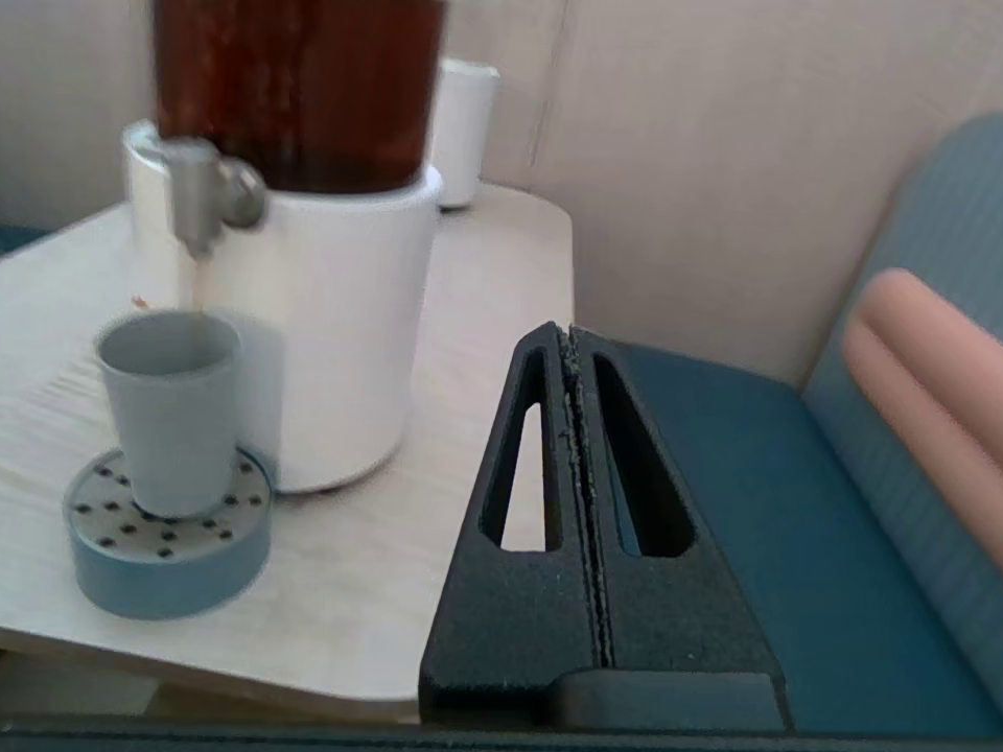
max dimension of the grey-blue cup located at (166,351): 13 centimeters
